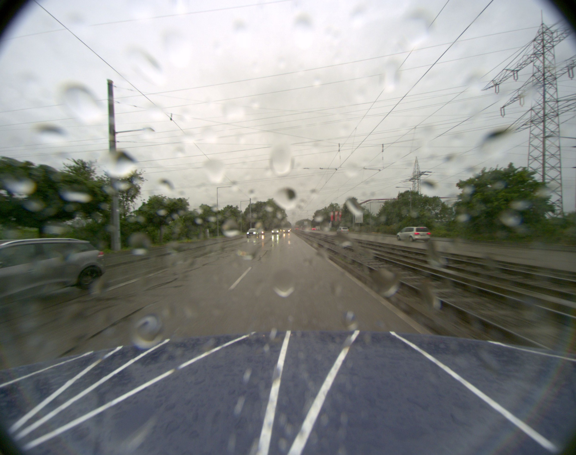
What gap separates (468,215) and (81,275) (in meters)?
31.5

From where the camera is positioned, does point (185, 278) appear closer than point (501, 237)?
Yes

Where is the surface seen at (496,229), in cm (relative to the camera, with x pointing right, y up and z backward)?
(2216, 2, -2162)

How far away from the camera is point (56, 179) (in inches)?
349

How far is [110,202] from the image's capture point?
12.8m

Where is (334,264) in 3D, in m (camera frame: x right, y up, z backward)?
(1.96, -1.48, -8.73)

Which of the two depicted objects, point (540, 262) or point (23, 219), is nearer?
point (23, 219)

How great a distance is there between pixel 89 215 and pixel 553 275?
21.3m

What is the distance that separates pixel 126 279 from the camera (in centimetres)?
704

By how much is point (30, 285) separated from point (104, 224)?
1664 centimetres

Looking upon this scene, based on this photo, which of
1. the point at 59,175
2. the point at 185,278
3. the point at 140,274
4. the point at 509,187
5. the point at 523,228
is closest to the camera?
the point at 185,278

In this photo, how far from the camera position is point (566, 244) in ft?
51.8

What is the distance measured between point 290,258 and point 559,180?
45439mm

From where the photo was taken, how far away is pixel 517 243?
61.7 ft

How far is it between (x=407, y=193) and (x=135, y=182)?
54.3m

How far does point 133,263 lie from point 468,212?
1223 inches

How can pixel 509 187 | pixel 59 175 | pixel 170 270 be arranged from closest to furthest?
pixel 170 270, pixel 59 175, pixel 509 187

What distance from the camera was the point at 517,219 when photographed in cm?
1983

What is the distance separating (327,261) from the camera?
9.83 m

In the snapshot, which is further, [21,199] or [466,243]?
[466,243]

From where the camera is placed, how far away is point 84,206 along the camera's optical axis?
35.8 feet

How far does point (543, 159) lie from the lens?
3043 centimetres

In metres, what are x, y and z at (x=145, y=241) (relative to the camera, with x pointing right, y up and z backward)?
(-15.13, -1.20, -21.29)
